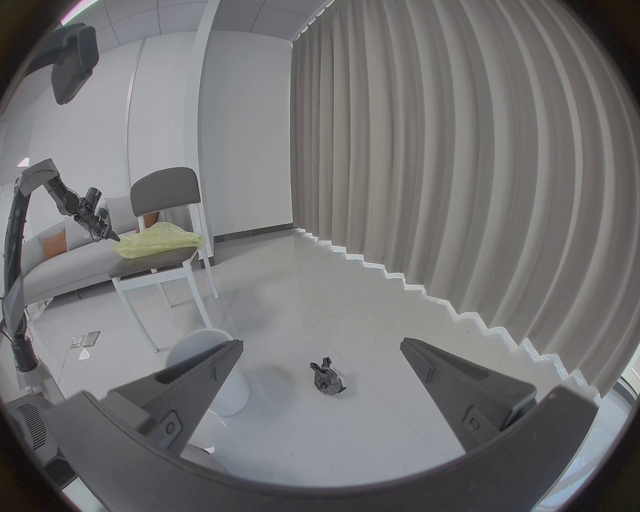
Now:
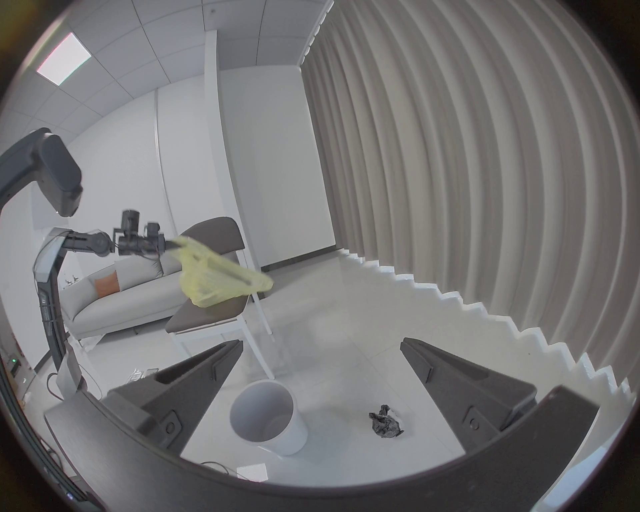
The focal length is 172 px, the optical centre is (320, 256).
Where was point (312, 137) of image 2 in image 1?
[287, 113]
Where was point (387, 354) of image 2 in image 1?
[332, 319]
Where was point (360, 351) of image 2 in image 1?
[305, 317]
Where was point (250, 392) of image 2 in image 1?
[189, 342]
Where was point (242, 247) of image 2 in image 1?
[198, 202]
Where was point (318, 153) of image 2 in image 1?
[290, 130]
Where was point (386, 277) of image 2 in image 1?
[337, 256]
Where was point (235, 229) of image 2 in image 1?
[194, 181]
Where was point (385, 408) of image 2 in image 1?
[327, 361]
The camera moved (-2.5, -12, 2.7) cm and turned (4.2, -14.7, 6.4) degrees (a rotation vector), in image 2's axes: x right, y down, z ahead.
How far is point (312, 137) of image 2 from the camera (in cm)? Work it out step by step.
In image 1: (287, 113)
Lens distortion: too large to triangulate
Estimated depth ≈ 217.9 cm
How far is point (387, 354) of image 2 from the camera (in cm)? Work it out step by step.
In image 1: (332, 319)
Lens distortion: too large to triangulate
Estimated depth ≈ 76.6 cm
